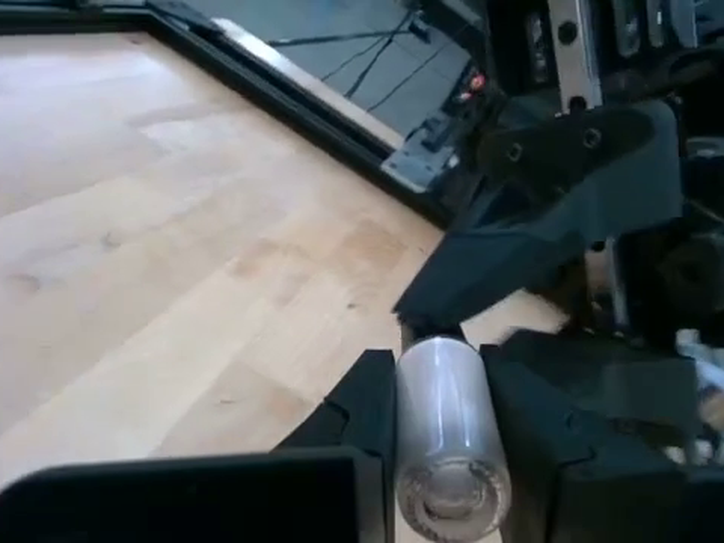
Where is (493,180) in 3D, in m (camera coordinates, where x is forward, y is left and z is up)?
(0.148, -0.041, 0.028)

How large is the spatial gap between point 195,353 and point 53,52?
30.8cm

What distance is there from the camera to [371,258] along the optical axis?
400mm

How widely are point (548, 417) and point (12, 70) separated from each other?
43.3 cm

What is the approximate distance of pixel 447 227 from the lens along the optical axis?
492 mm

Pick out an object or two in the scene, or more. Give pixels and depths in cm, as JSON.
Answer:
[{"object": "pale nail polish bottle", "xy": [444, 438], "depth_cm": 7.3}]

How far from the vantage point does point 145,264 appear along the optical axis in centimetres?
28.5

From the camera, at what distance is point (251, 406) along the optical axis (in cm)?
24.8

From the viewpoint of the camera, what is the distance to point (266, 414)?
249mm

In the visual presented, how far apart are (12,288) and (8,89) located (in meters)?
0.183

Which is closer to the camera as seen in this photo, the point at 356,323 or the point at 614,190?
the point at 614,190

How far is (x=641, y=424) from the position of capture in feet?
0.422

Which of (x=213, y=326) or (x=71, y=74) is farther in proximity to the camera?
(x=71, y=74)

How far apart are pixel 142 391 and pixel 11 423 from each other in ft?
0.160

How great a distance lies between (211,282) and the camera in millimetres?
298

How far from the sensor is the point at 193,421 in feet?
0.749

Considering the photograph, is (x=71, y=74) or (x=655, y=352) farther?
(x=71, y=74)

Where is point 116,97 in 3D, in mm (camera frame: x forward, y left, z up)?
(399, 194, 138)
